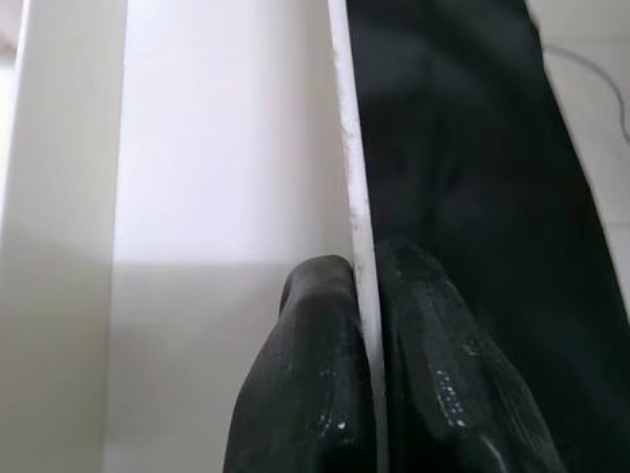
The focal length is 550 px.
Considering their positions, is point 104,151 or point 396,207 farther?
point 396,207

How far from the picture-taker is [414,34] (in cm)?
28.3

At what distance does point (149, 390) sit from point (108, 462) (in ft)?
0.062

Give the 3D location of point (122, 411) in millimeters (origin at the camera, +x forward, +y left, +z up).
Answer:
(131, 46, -42)

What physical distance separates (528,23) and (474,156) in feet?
0.299

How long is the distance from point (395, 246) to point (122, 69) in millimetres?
125

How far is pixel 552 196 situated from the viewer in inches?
9.20

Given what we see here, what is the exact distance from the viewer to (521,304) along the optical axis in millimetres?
211

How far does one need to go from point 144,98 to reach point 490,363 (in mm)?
136

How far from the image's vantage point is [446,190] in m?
0.238

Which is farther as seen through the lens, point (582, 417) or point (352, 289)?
point (582, 417)

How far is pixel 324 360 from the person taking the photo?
63 mm

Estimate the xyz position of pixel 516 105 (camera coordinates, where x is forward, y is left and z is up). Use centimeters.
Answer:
(25.9, -9.6, 6.3)

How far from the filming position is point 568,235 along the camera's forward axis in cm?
22.4

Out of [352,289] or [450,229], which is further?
[450,229]

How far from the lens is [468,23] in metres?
0.284

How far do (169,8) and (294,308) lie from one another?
13.9 centimetres

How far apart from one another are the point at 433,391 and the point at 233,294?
7.9 cm

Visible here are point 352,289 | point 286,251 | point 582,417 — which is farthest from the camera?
point 582,417

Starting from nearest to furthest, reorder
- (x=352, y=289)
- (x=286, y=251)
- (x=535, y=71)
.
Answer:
(x=352, y=289), (x=286, y=251), (x=535, y=71)

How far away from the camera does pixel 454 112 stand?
0.258 metres

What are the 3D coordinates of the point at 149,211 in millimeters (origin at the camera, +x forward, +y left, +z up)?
(149, 45, 7)

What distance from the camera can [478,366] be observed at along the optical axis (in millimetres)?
63
